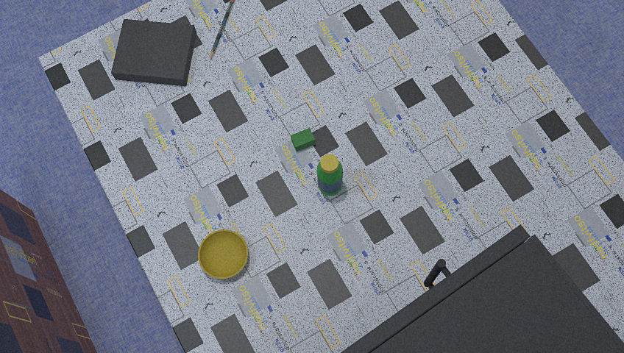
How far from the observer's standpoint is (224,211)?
1.26m

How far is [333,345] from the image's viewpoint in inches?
46.28

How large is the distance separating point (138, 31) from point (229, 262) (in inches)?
19.27

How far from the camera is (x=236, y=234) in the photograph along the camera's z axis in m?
1.22

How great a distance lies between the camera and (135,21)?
1355 mm

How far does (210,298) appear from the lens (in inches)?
47.57

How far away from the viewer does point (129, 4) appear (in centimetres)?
212.6

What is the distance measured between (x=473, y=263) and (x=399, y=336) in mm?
94

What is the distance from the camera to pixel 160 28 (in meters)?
1.35

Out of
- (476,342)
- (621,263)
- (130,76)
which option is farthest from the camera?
(130,76)

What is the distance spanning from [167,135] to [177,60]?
146 millimetres

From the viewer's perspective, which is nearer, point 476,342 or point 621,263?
point 476,342

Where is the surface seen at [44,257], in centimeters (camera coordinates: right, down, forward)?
(-69.3, 21.1, 179.8)

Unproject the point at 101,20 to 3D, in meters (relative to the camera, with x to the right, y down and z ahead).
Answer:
(-0.641, -0.474, 2.111)

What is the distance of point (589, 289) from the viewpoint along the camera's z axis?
118.9cm

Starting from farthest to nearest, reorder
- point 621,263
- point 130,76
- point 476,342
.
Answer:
point 130,76
point 621,263
point 476,342

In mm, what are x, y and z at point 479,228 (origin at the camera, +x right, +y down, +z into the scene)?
(297, 92, 1230)

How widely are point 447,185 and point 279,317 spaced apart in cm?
38.2

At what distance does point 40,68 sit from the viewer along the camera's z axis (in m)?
2.07

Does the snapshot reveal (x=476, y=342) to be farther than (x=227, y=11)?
No

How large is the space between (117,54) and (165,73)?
107mm

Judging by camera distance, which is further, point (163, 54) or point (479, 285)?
point (163, 54)

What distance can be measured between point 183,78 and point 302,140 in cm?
26.1
